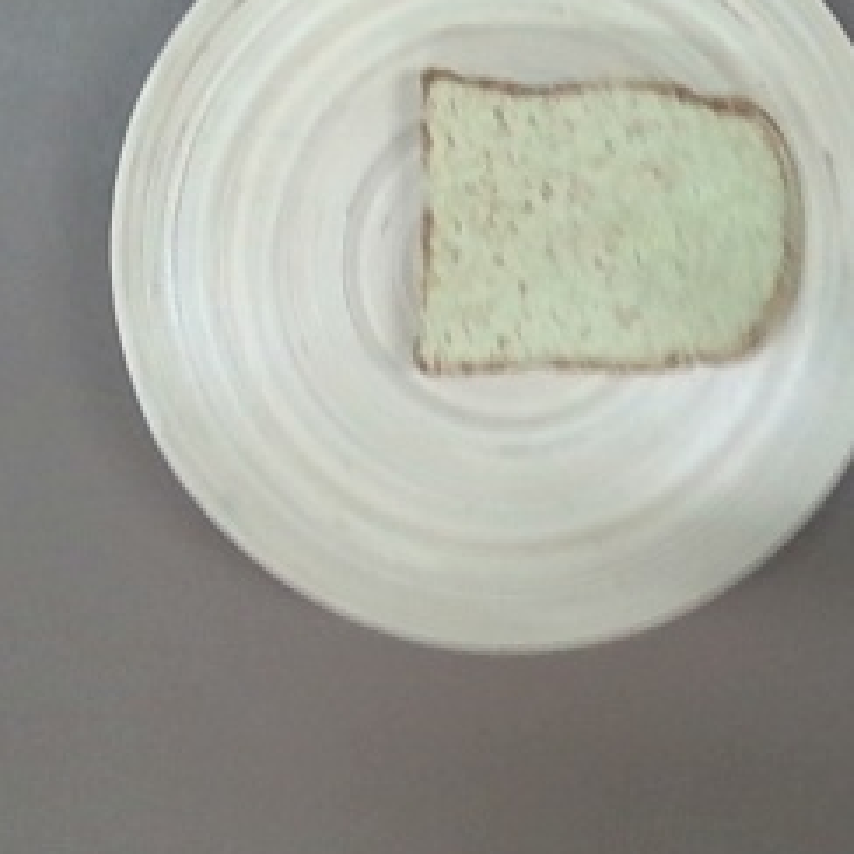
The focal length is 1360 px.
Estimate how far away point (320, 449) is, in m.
0.550
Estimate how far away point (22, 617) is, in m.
0.586
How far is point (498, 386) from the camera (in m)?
0.547
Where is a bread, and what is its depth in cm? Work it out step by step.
Position in the image: (614, 225)
Edge pixels: (425, 221), (800, 234)
Apparent size = √((800 - 425)² + (234 - 221)²) = 375 px
Actual size ≈ 14.1 cm
Depth = focal length · actual size / apparent size = 1360 · 14.1 / 375 = 51.1 cm
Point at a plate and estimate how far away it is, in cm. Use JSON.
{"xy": [467, 512], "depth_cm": 55.5}
